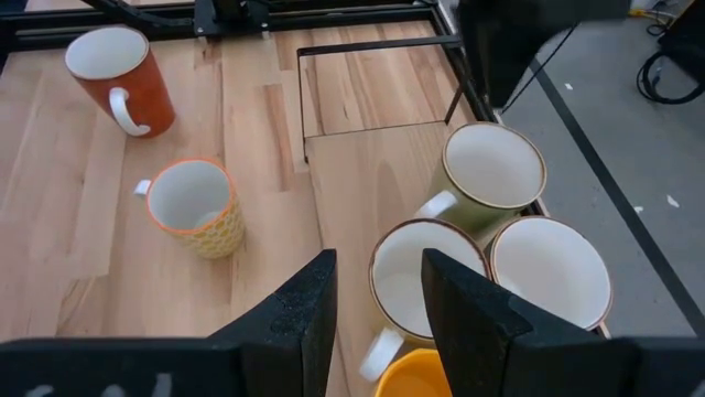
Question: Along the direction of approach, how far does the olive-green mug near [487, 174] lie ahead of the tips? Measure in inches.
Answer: 8.3 inches forward.

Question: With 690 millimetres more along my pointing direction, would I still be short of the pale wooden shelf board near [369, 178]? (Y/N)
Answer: N

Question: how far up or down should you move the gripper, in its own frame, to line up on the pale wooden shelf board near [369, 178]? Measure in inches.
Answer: You'd move 2.9 inches down.

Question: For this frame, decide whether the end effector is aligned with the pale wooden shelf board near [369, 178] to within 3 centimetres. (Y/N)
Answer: N

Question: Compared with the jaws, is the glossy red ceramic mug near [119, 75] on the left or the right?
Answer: Left.

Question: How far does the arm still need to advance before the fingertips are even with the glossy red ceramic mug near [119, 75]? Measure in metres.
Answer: Around 0.334 metres to go.

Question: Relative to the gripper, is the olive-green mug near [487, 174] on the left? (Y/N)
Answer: N

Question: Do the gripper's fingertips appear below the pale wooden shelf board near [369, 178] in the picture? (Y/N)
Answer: Y.

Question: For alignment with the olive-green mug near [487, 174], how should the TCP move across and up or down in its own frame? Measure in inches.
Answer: Move the gripper 4.4 inches right and 1.3 inches down.

